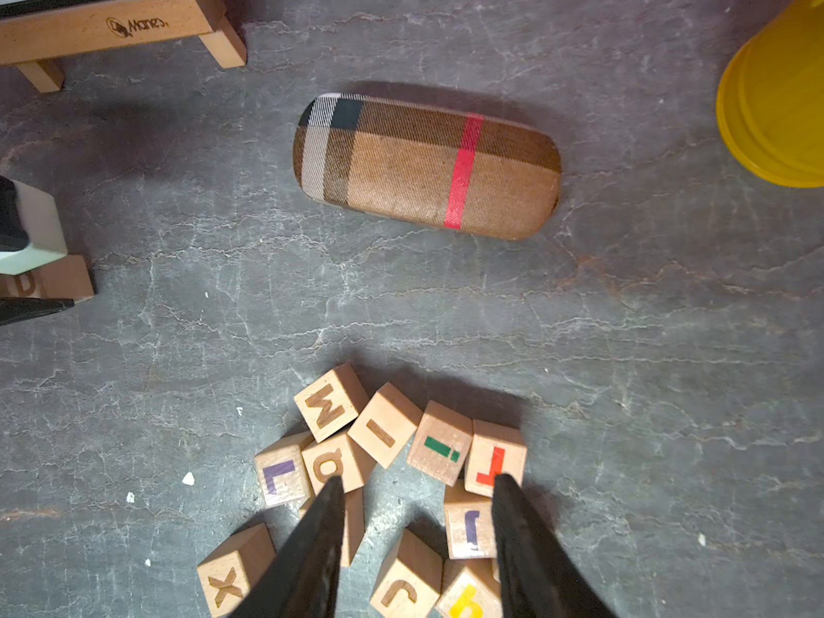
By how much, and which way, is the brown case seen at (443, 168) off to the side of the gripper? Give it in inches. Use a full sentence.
The off-center distance of the brown case from the gripper centerline is 0.5 inches to the right.
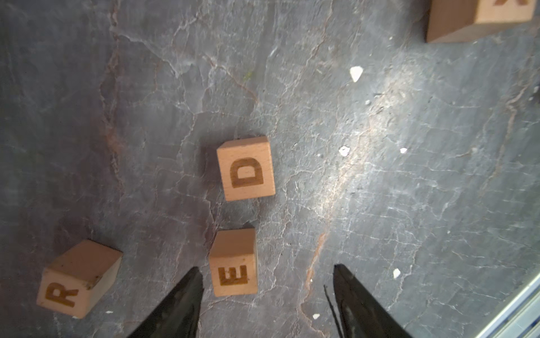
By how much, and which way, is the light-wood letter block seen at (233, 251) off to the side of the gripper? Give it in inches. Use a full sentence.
The off-center distance of the light-wood letter block seen at (233, 251) from the gripper centerline is 0.9 inches to the left.
